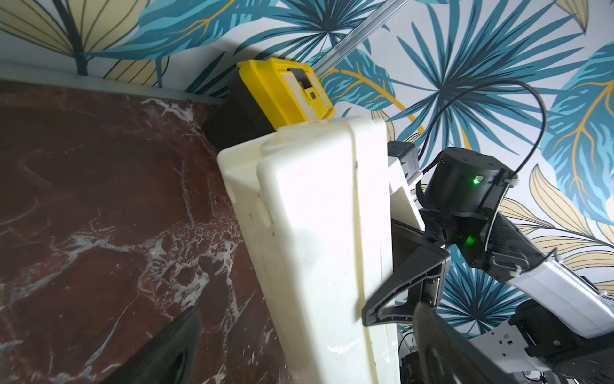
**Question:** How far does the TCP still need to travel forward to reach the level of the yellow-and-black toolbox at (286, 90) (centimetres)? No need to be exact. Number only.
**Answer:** 31

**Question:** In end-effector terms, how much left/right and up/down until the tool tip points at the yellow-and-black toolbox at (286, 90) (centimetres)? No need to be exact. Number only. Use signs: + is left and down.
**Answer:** 3, -7

